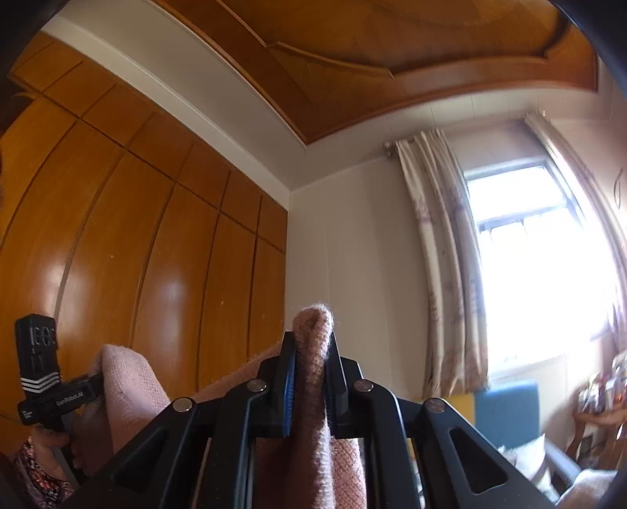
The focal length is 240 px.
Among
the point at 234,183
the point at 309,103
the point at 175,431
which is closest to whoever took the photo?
the point at 175,431

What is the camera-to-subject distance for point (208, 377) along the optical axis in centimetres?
118.0

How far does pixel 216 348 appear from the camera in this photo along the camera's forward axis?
1.29 meters

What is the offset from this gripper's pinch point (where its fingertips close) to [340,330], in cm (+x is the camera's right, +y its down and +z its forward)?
(21.7, 35.5, 150.2)

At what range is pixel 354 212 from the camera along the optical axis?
186.0 cm

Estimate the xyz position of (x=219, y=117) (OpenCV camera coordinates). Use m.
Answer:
(-0.711, -1.248, 1.534)

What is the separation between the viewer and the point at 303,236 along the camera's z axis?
2083mm

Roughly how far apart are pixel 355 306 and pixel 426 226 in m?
0.71

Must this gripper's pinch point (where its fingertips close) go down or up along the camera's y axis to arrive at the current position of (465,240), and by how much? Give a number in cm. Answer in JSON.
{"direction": "up", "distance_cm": 22.6}

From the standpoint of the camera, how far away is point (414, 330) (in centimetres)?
135.7

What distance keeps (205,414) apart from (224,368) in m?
1.41

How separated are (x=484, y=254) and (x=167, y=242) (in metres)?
1.93

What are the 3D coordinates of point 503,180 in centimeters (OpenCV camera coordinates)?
(147.0, -70.6, 128.2)

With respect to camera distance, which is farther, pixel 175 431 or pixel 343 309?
pixel 343 309

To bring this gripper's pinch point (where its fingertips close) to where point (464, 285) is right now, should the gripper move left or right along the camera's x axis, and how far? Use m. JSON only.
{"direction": "right", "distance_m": 0.856}

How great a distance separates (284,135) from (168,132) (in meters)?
0.93

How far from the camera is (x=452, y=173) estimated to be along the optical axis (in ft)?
4.29

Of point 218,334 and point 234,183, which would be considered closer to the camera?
point 218,334

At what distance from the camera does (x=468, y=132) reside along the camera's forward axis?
1447 mm

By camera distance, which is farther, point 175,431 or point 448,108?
point 448,108

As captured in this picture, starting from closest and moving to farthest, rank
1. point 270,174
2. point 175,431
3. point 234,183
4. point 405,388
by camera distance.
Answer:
point 175,431, point 405,388, point 234,183, point 270,174

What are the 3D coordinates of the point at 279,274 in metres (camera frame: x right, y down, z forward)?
(-0.242, 0.006, 1.985)

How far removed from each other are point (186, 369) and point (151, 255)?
62.1 centimetres

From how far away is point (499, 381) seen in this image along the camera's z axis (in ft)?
2.98

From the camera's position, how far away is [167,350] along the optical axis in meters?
1.02

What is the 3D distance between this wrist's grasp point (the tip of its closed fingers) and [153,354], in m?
1.17

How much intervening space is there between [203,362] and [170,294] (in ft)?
1.36
